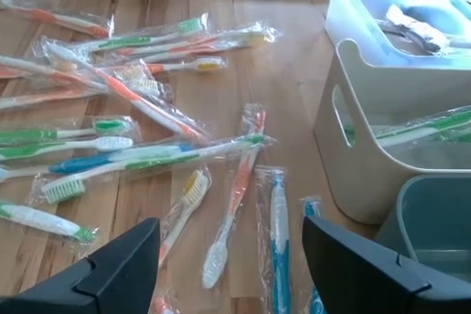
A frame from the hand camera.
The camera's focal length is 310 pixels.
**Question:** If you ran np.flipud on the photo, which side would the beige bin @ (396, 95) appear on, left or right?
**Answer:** Right.

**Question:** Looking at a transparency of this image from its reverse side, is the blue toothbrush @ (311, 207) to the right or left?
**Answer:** Left.

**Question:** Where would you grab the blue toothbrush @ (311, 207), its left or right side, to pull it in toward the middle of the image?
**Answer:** Left.

